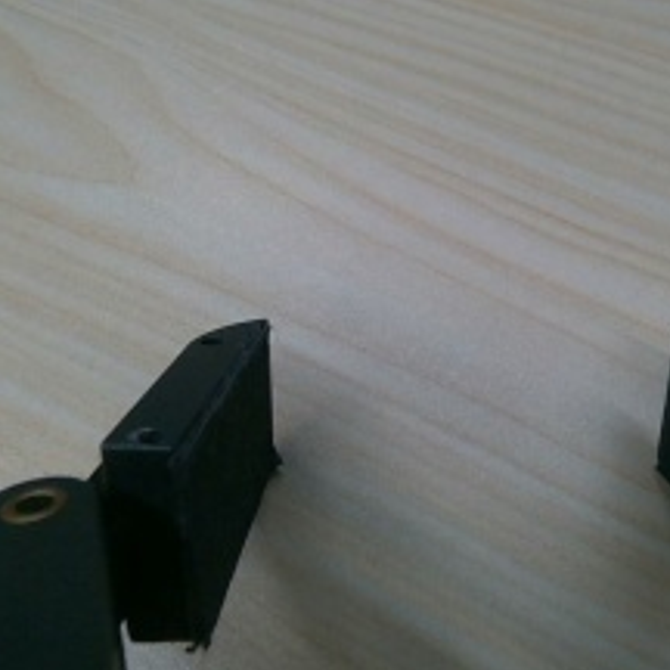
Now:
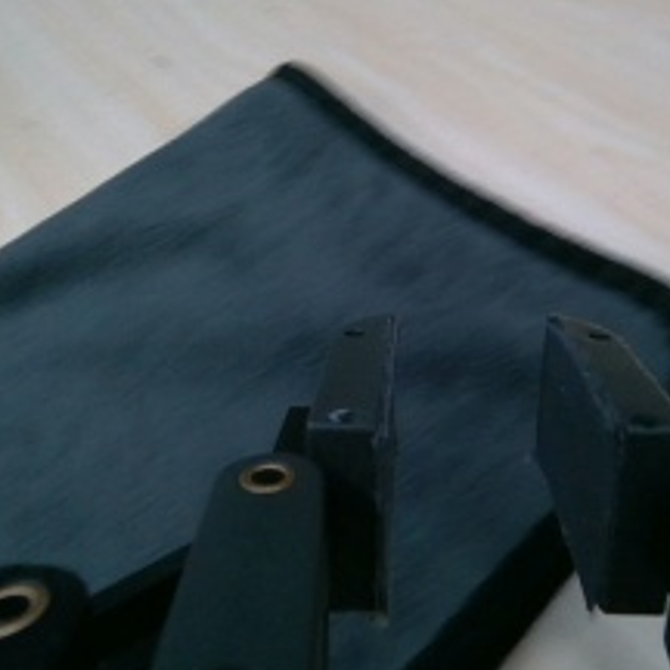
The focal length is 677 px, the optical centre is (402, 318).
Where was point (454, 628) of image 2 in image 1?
out of view
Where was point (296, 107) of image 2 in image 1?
out of view
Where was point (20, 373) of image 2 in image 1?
out of view
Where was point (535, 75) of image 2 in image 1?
out of view
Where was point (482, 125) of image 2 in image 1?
out of view
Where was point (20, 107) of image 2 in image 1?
out of view
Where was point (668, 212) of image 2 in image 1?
out of view
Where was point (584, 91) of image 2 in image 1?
out of view
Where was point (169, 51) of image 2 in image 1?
out of view
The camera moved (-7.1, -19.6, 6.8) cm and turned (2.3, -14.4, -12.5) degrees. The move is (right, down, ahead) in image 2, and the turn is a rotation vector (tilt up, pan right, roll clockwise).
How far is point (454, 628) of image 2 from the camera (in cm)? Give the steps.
Match in image 1: out of view, so can't triangulate
Estimated depth: about 14.5 cm
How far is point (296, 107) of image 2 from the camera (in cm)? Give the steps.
Match in image 1: out of view, so can't triangulate
Estimated depth: about 23.0 cm
